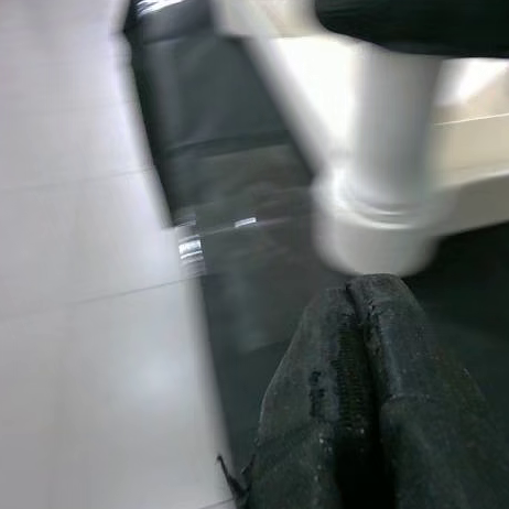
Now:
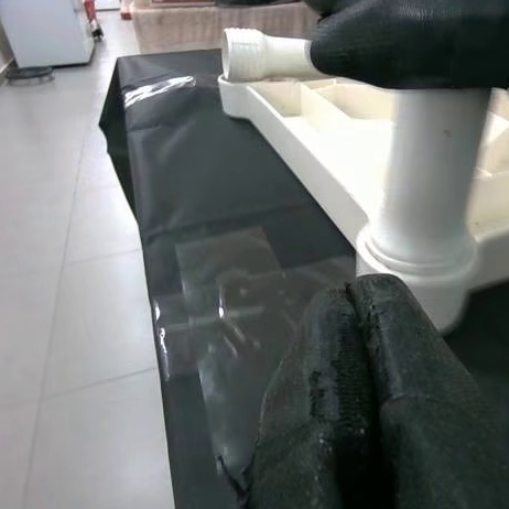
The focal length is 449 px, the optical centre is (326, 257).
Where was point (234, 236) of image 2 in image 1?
[258, 151]
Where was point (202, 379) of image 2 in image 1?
[233, 277]
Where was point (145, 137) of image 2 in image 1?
[167, 48]
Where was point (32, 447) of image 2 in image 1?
[65, 347]
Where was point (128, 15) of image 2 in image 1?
out of view
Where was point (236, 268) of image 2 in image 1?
[261, 181]
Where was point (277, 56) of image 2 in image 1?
out of view
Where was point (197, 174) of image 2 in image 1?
[221, 89]
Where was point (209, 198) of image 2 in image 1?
[234, 114]
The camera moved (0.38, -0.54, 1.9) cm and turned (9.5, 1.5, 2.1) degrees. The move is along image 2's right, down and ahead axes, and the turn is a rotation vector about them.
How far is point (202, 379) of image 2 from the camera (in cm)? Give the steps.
Match in image 1: (233, 277)
Lens distortion: small
Corrected for the turn = (233, 277) rotated by (-9.5, -1.5, -2.1) degrees = (221, 357)
Disparity in y = 357 - 379 = -22 px
Pixels from centre = 357 - 257 = 100 px
Depth = (focal length * move down - pixels from centre * move ahead) / disparity = (449 * (-0.54) - 100 * 1.9) / (-22) = (-242.46 - 190) / (-22) = -432.46 / (-22) = 19.7 cm
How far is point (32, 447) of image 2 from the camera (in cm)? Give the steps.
Match in image 1: (65, 347)
Lens distortion: small
Corrected for the turn = (65, 347) rotated by (-9.5, -1.5, -2.1) degrees = (40, 441)
Disparity in x = 40 - 32 = 8 px, too small to triangulate
Estimated depth ~ 87.5 cm
